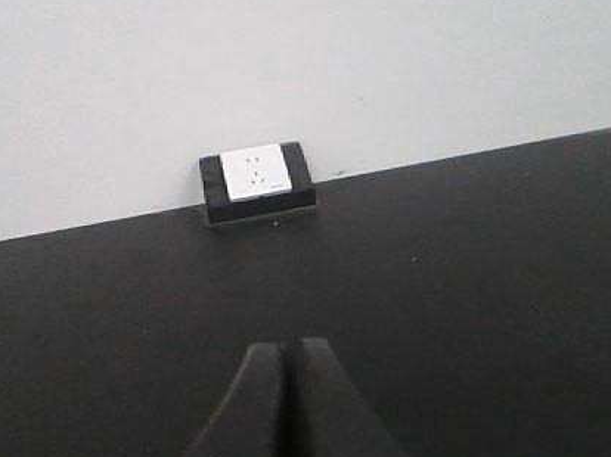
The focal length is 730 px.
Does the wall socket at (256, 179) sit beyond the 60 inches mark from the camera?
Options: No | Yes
No

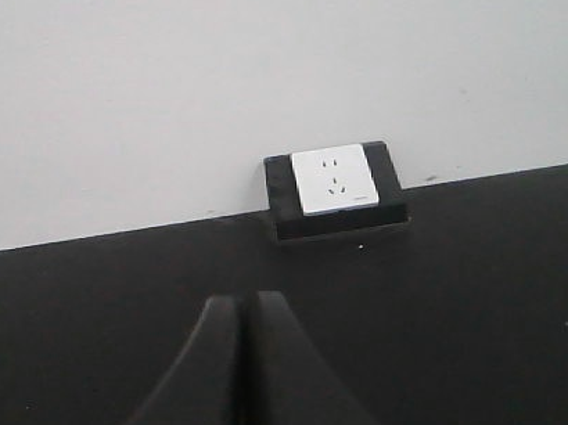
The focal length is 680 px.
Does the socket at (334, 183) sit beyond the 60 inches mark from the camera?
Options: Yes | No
No

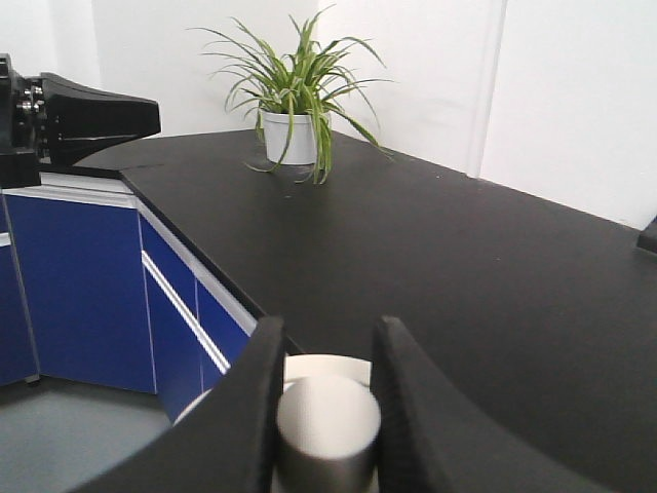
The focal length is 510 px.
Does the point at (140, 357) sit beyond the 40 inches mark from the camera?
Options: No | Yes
Yes

